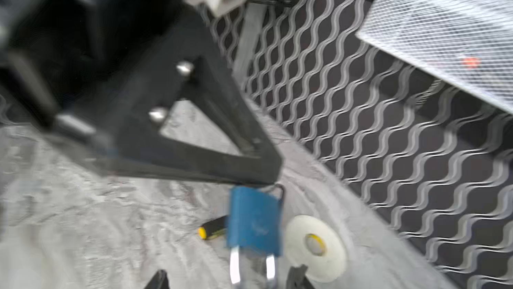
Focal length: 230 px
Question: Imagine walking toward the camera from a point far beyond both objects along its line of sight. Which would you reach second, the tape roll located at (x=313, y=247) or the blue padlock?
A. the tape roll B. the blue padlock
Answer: B

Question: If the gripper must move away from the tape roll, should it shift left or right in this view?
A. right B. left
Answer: B

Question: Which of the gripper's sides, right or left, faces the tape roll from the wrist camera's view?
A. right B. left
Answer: A

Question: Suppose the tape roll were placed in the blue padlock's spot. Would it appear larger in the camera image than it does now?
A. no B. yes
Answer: B

